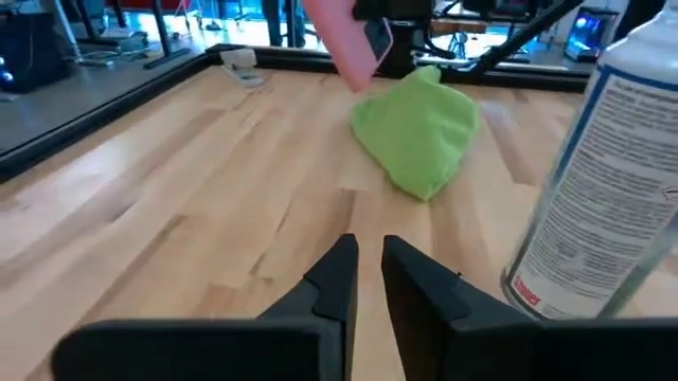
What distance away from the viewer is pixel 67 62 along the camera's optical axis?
2.794 meters

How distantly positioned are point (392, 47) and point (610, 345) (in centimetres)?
61.8

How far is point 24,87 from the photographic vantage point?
2489mm

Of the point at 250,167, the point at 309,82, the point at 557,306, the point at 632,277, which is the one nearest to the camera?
the point at 632,277

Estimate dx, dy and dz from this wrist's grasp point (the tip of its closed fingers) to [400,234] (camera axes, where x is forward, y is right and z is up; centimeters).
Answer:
(17.8, 3.9, -1.5)

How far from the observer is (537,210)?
204mm

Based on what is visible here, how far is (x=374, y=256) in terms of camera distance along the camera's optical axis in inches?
10.47

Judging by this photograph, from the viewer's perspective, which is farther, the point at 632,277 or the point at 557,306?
the point at 557,306

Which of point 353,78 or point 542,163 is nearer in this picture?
point 353,78

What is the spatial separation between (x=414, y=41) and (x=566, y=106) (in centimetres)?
26.4

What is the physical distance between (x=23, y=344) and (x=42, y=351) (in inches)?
0.60

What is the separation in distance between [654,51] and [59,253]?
0.381 m

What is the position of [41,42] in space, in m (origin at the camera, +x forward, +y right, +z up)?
(2.548, -2.242, 1.131)

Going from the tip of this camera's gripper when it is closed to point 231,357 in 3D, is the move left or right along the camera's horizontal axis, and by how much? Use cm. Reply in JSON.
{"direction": "left", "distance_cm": 2.1}

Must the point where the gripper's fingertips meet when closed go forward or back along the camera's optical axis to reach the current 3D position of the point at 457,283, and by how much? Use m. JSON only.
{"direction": "back", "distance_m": 0.037}

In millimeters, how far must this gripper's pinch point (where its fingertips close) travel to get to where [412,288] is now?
33

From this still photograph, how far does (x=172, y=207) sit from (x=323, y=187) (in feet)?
0.456

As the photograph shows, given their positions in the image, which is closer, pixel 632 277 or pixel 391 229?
pixel 632 277

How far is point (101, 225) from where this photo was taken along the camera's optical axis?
11.26 inches

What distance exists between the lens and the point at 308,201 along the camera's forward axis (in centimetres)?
31.9

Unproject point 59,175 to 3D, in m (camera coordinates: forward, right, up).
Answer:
(0.345, -0.286, 0.019)

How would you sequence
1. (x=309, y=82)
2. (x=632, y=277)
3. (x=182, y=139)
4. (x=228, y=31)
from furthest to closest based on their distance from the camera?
1. (x=228, y=31)
2. (x=309, y=82)
3. (x=182, y=139)
4. (x=632, y=277)

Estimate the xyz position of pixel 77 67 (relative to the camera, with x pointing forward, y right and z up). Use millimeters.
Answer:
(2956, -2293, 1103)

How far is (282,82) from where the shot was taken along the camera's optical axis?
0.585 m

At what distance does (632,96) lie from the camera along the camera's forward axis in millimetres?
145

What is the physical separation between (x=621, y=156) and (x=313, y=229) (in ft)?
0.682

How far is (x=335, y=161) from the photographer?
38.0cm
